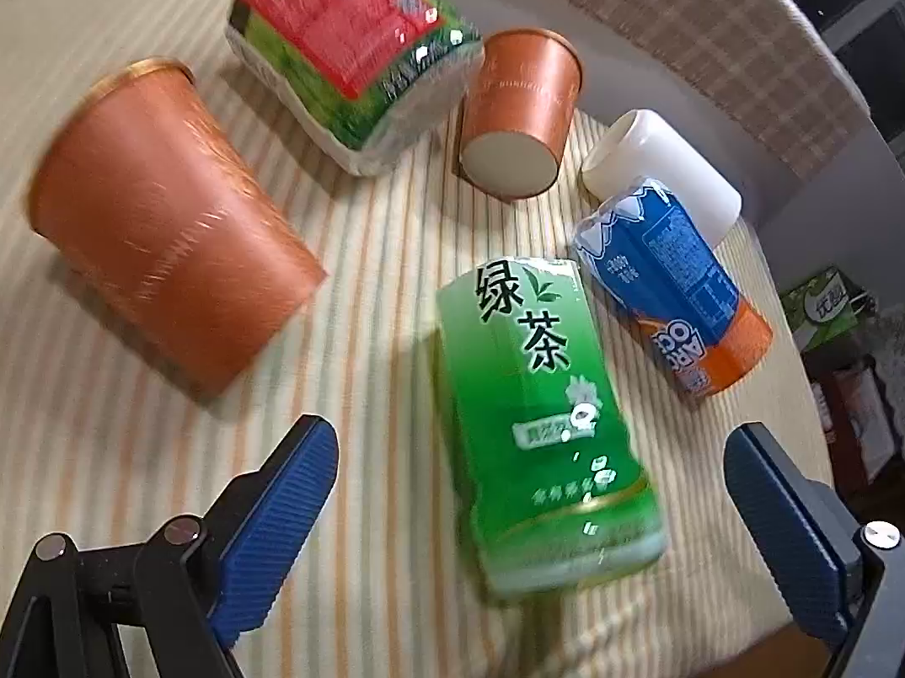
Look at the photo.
Can you see whether the green bottle or the white cup seen at (638, 147) is farther from the camera? Farther: the white cup
How wide is the green bottle, for grasping purposes? In metres, please. I'd say 0.055 m.
how far away is the brown cup seen at (141, 189) from the camera in this shot
In metres, please. I'd estimate 0.103 m.
